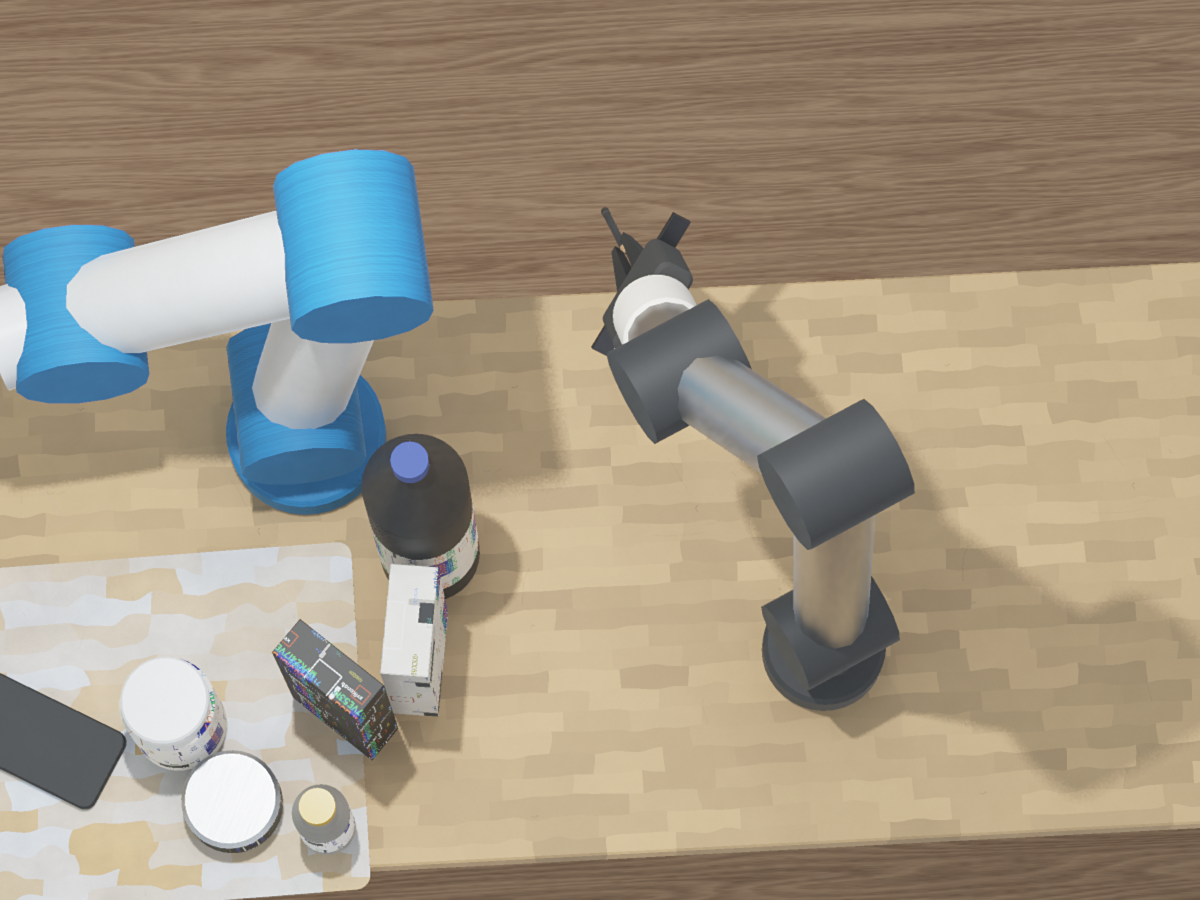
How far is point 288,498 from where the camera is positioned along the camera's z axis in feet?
9.738

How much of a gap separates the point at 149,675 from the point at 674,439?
1.700 feet

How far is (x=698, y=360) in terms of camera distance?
258.3cm

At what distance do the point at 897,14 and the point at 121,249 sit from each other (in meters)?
1.520

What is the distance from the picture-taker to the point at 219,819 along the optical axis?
9.485 feet

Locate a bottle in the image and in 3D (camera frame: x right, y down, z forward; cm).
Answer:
(323, 819), at (-23.0, 30.8, 281.5)

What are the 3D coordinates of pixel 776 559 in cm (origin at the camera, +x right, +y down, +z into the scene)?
(15.6, 9.7, 298.7)

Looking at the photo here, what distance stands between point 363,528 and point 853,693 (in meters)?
0.457

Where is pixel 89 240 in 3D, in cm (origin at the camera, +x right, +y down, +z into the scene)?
(-40.8, -16.7, 270.2)

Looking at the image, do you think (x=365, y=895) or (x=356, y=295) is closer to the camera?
(x=356, y=295)

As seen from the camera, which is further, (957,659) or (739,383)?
(957,659)

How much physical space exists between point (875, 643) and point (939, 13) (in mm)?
1364

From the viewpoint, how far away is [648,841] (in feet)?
9.582

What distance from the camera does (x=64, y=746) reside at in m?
2.936

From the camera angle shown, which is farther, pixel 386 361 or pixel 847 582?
pixel 386 361

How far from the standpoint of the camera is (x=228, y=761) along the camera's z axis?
2904 millimetres

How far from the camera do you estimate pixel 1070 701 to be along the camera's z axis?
2.952 meters

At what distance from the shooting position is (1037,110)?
13.021ft
